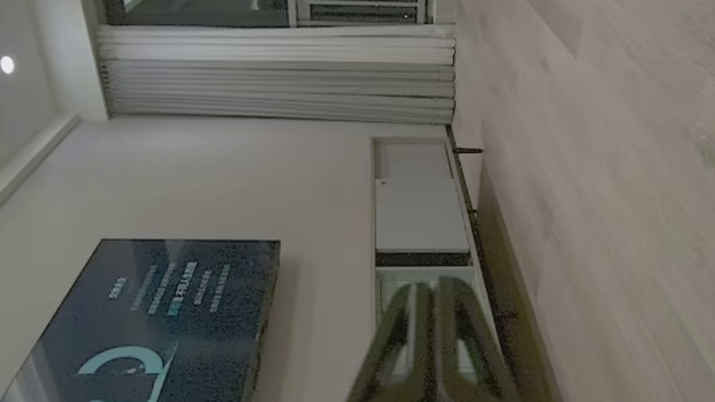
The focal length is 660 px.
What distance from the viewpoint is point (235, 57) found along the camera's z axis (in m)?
4.180

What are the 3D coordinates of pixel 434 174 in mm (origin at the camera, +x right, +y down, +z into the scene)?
(322, -106, 2764)

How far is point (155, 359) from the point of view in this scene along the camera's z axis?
89.90 inches

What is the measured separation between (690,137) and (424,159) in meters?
1.853

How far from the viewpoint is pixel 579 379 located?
5.501 ft

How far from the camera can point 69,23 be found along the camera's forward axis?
164.41 inches

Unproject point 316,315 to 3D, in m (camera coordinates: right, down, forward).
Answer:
(-0.151, 0.441, 2.608)

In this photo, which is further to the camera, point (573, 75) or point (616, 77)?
point (573, 75)

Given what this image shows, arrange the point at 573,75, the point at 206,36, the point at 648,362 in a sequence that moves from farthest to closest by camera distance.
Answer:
the point at 206,36, the point at 573,75, the point at 648,362

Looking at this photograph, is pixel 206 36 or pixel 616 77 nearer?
pixel 616 77

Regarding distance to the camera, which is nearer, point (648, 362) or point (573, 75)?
point (648, 362)

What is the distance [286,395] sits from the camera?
223.9 cm

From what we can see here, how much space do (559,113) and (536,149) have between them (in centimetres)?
29.1

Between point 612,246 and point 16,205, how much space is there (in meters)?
2.964

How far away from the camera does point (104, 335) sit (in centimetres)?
239.0

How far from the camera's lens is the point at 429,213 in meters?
2.479

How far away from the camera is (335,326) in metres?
2.561

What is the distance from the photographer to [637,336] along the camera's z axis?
1.281m

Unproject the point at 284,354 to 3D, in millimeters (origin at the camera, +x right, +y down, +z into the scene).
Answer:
(-253, 544, 2420)

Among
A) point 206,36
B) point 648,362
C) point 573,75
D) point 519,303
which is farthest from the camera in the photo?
point 206,36

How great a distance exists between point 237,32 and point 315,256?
181.9 centimetres

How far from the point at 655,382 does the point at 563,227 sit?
2.195ft

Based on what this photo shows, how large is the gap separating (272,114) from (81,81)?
1164mm
